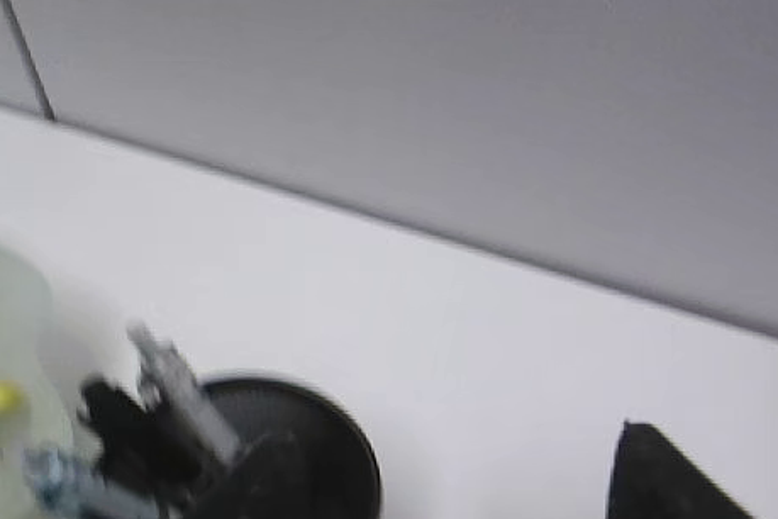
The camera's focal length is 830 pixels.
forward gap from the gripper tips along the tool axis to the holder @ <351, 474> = 4.3 in
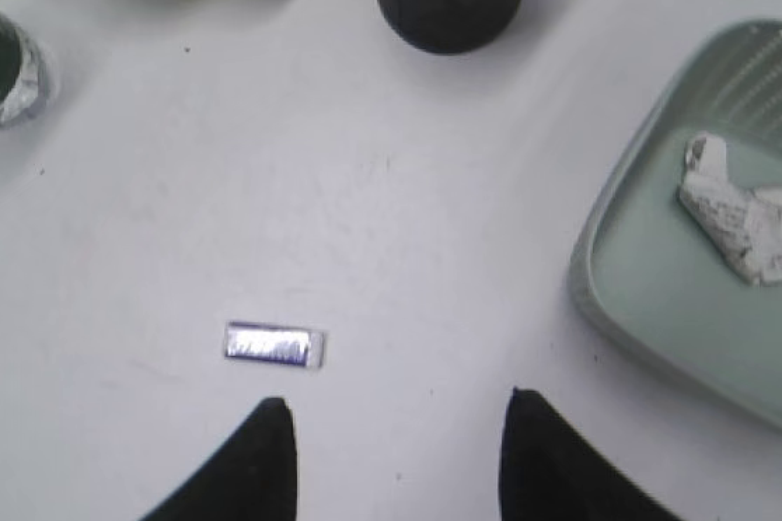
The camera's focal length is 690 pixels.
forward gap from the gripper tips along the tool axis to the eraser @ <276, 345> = 8.8 in
